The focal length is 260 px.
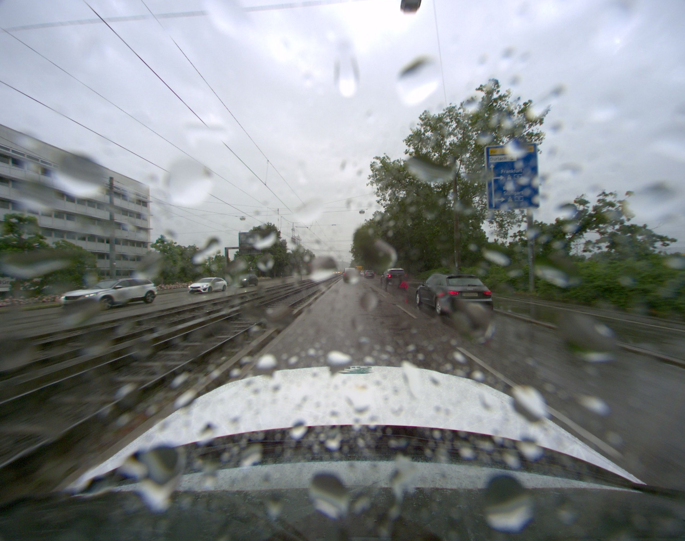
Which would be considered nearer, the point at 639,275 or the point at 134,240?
the point at 639,275

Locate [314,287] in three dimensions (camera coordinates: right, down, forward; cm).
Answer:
(-347, 187, 2667)

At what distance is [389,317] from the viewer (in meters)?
7.95

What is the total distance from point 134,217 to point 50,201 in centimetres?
1675

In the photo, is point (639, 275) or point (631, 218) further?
point (631, 218)

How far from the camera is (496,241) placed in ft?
92.4

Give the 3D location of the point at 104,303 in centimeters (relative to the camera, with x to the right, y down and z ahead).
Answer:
(-1283, 178, 1355)

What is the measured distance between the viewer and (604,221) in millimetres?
18211

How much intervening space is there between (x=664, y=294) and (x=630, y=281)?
3.17 ft

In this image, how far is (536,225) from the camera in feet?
80.8

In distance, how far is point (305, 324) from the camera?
6.98 m

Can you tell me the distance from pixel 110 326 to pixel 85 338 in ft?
3.08

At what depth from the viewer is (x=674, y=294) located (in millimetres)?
7443

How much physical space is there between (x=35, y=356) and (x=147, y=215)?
248 feet

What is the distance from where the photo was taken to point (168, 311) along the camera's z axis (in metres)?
11.4

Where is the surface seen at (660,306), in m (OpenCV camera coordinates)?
(9.51, 1.12, 7.78)

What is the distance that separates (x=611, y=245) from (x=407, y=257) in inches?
943

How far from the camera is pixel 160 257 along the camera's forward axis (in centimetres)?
3121

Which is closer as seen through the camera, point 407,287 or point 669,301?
point 669,301

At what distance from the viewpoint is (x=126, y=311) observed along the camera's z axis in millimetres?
12053

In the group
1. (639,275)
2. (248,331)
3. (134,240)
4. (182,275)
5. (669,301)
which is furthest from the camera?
(134,240)

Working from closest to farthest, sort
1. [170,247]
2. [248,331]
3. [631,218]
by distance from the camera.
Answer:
1. [248,331]
2. [631,218]
3. [170,247]

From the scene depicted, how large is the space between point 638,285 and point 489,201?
6.83m
